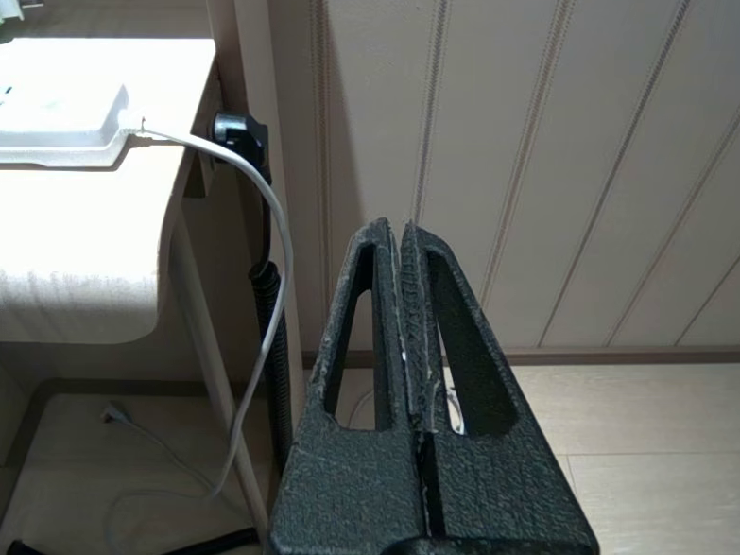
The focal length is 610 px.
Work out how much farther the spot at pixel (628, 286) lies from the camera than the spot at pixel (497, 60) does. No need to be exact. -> 34cm
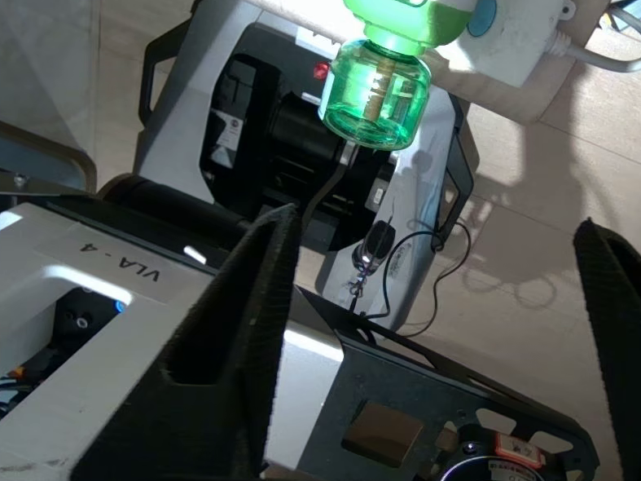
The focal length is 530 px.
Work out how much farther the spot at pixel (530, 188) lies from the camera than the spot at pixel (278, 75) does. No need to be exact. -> 23cm
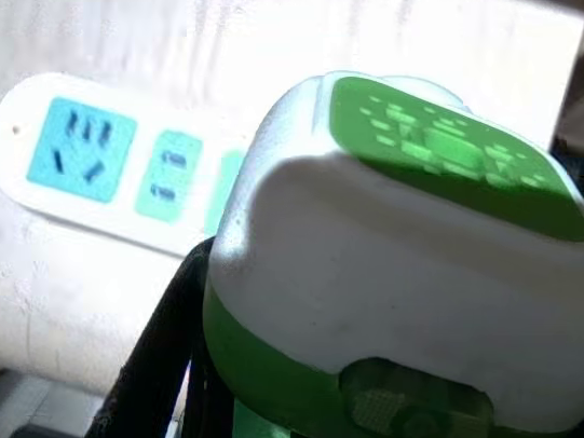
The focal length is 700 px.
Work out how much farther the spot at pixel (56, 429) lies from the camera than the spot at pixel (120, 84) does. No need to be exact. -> 49cm
